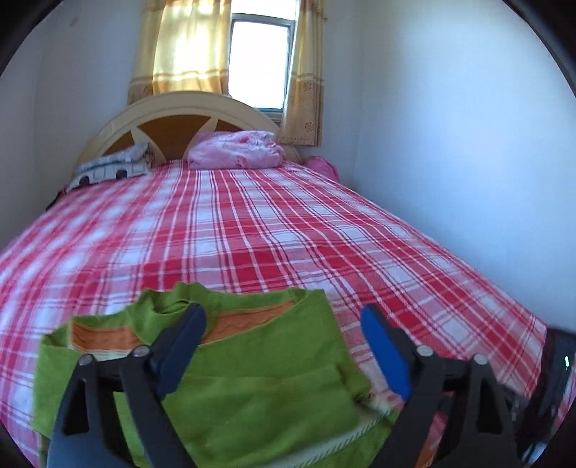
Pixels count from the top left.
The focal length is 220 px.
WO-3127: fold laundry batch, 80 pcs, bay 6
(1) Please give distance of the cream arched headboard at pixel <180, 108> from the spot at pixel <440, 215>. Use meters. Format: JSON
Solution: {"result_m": 1.904}
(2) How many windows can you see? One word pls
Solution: One
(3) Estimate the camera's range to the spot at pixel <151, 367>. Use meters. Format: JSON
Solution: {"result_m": 0.063}
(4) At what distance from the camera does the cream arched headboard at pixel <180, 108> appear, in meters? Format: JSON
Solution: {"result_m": 1.209}
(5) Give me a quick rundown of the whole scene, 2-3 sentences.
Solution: A bed with a red and white plaid cover sits in a pale-walled room, with an arched headboard and a curtained window behind it. A green garment is spread out on the near part of the bed, and a pinkish pillow and some folded grey cloth are up by the headboard. Dark gripper parts poke in along the bottom edge.
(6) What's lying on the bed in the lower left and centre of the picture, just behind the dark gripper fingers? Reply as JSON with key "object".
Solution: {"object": "green garment"}
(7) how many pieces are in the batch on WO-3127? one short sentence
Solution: The batch on WO-3127 is 80 pieces.
